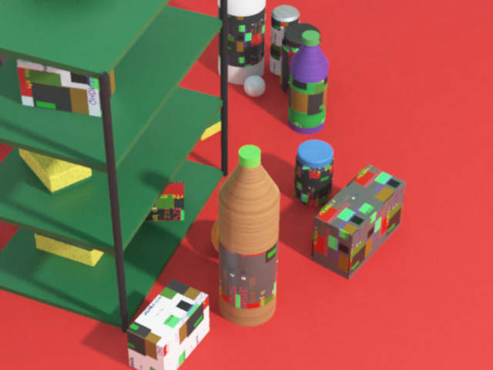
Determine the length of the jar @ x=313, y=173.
11 cm

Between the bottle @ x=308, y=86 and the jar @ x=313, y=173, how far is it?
20 cm

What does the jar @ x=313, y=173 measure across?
6 cm

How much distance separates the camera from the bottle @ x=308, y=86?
208 cm

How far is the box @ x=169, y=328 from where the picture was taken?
170 cm

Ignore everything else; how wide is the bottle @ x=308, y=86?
7 cm

